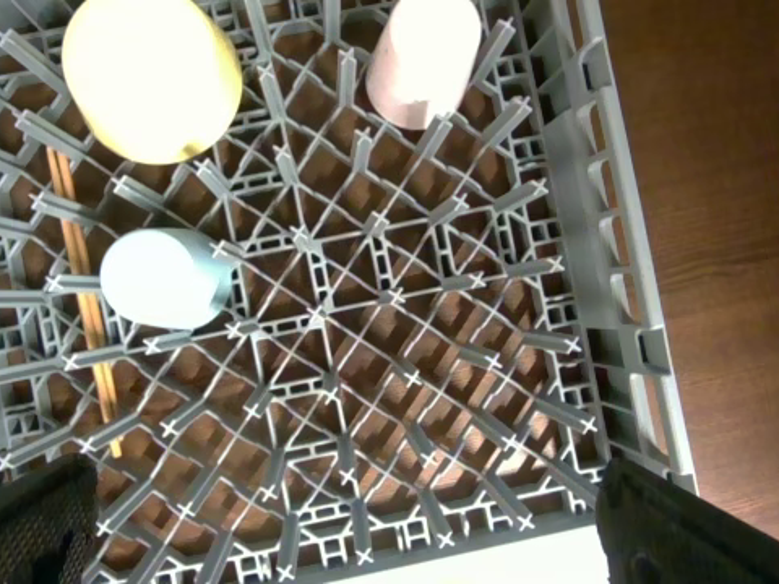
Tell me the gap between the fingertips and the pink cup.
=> 11.8 in
